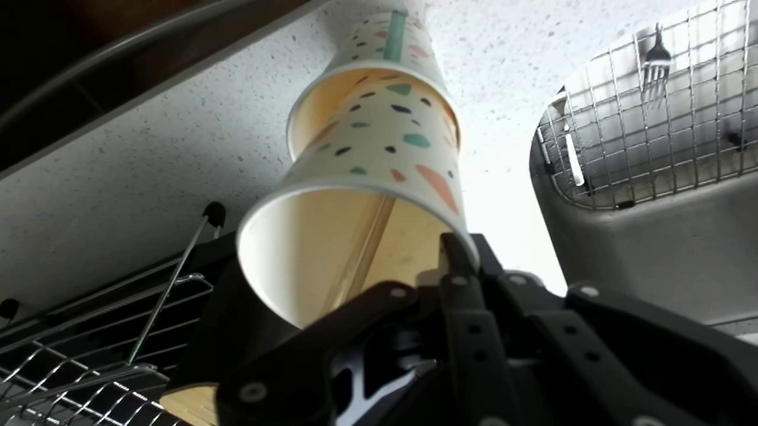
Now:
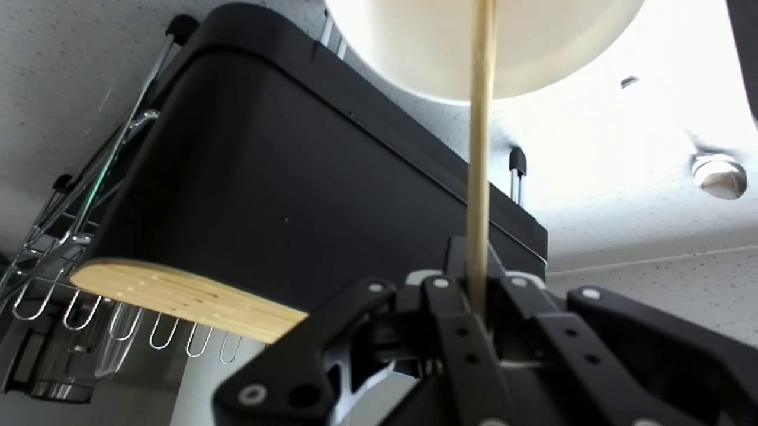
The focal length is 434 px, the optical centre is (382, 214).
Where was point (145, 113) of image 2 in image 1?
[190, 275]
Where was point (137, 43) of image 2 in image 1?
[165, 211]
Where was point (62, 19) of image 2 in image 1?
[112, 188]
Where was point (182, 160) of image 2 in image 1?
[251, 319]
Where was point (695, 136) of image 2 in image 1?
hidden
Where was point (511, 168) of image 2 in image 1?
hidden
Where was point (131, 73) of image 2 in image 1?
[145, 229]
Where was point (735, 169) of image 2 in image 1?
hidden
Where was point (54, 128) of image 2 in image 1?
[35, 258]
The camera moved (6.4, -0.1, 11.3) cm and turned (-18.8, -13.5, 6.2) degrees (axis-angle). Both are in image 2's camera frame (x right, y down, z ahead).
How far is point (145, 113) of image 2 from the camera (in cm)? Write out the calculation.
In image 1: (190, 275)
Lens distortion: small
With the camera's turn undone = (190, 275) rotated by (18.8, 13.5, -6.2) degrees = (302, 145)
Parallax in x = 302 - 145 = 157 px
Pixels from centre = 302 - 382 = -80 px
Depth = (focal length * move right - pixels from centre * move ahead) / parallax = (434 * 6.4 - (-80) * 11.3) / 157 = (2777.6 - (-904)) / 157 = 3681.6 / 157 = 23.4 cm
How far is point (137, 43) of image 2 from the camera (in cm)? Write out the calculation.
In image 1: (165, 211)
Lens distortion: small
With the camera's turn undone = (165, 211) rotated by (18.8, 13.5, -6.2) degrees = (268, 87)
Parallax in x = 268 - 137 = 131 px
Pixels from centre = 268 - 382 = -114 px
Depth = (focal length * move right - pixels from centre * move ahead) / parallax = (434 * 6.4 - (-114) * 11.3) / 131 = (2777.6 - (-1288.2)) / 131 = 4065.8 / 131 = 31.0 cm
